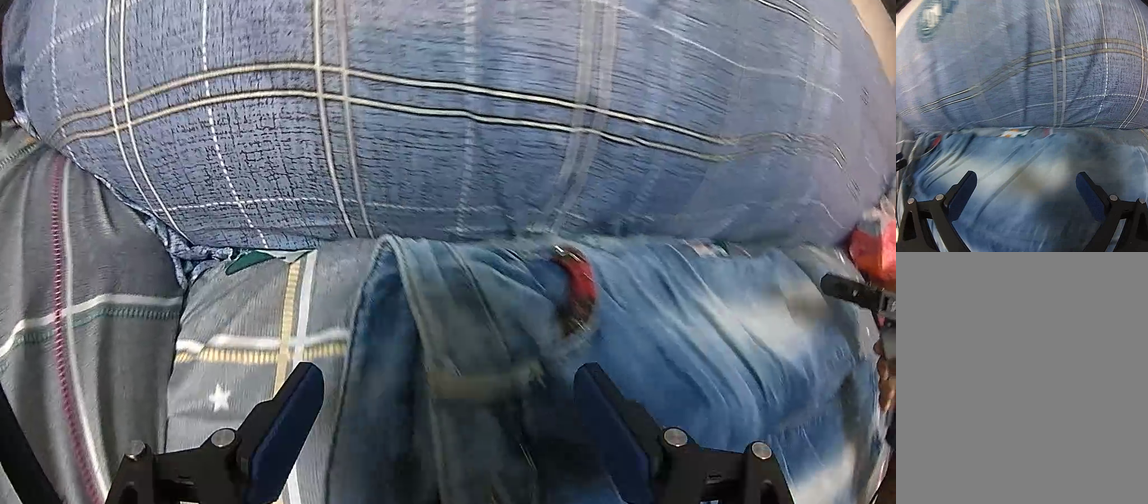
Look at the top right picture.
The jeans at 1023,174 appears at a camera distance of 0.18 m.
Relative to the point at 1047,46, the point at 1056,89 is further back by 0.04 m.
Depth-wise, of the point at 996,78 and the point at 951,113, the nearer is the point at 996,78.
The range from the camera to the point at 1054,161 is 0.19 m.
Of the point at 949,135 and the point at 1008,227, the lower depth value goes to the point at 1008,227.
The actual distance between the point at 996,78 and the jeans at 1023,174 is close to 0.17 m.
